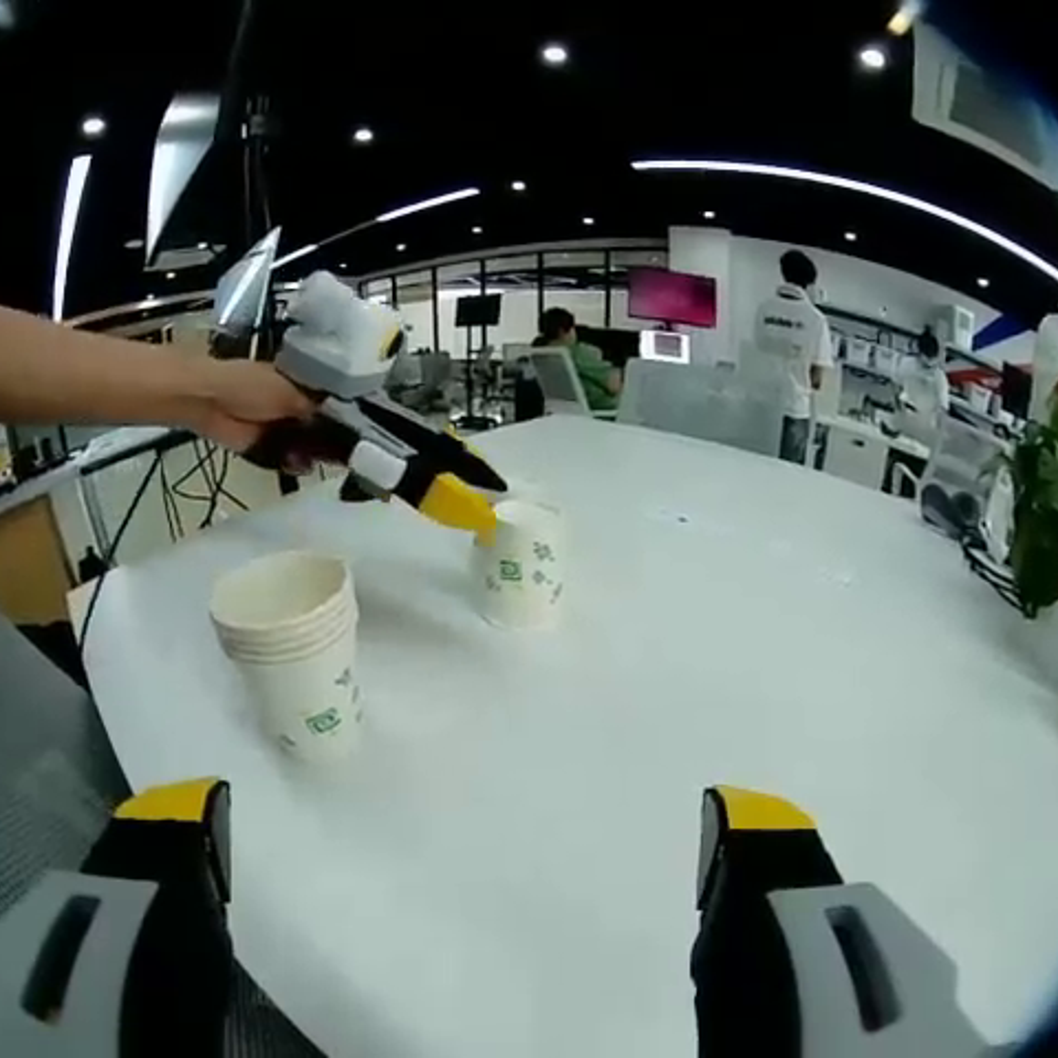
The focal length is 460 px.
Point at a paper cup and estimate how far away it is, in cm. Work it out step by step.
Location: (516, 571)
Opposite edges: (472, 563), (563, 563)
Span in pixels = 563 − 472 = 91 px
Real span ≈ 6.8 cm
Depth = focal length × real span / span in pixels = 460 × 6.8 / 91 = 34.4 cm
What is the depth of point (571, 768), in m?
0.23
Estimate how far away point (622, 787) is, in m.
0.22
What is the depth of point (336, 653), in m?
0.21
